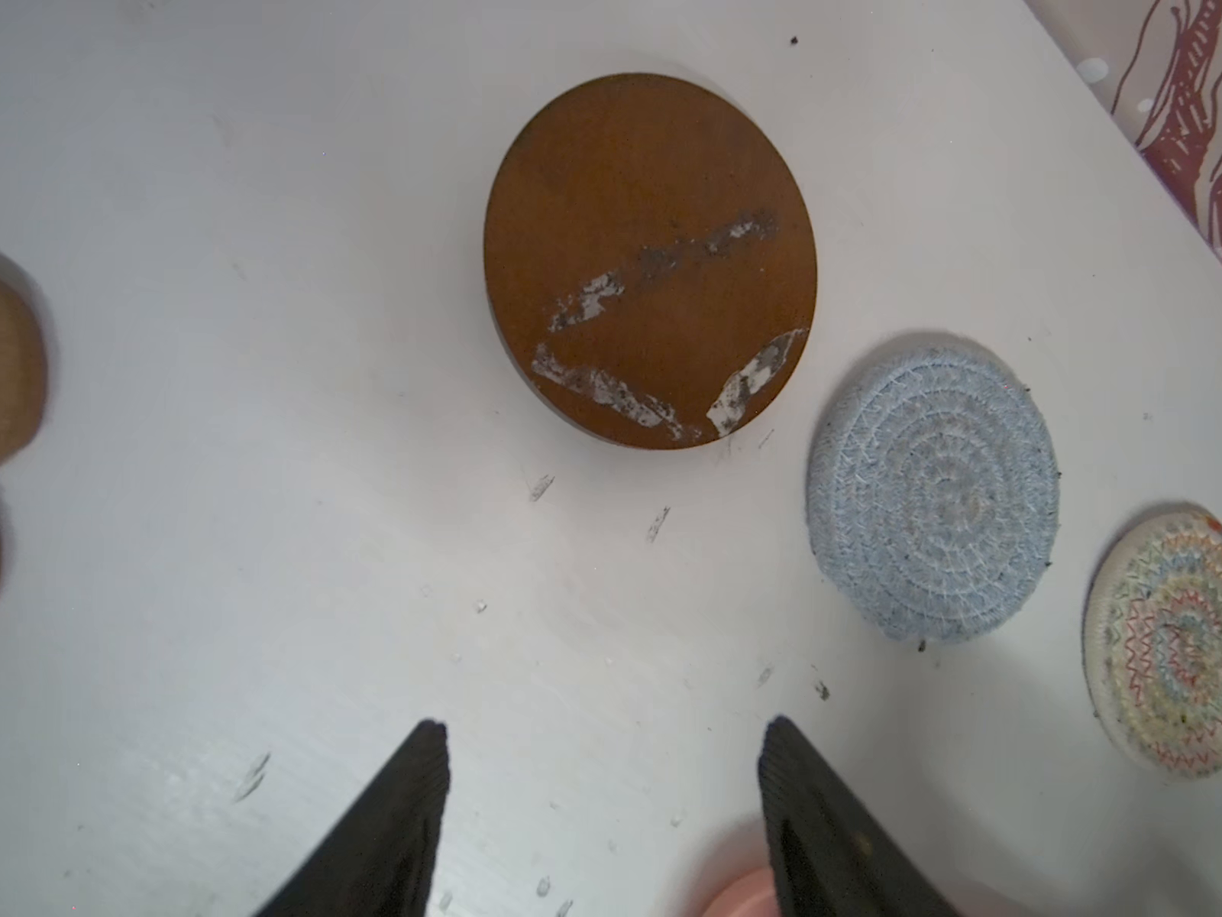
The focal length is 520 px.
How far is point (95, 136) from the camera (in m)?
0.136
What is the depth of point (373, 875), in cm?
6.5
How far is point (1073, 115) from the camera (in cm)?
21.6
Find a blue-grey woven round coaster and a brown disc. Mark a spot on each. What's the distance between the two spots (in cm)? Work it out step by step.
Blue-grey woven round coaster: at (932, 466), depth: about 19.0 cm
Brown disc: at (647, 240), depth: about 16.2 cm
Gap across the image: about 12.7 cm
Depth gap = 19.0 - 16.2 = 2.8 cm
Straight-line distance = sqrt(gap across the image^2 + depth gap^2) = sqrt(12.7^2 + 2.8^2) = 13.0 cm
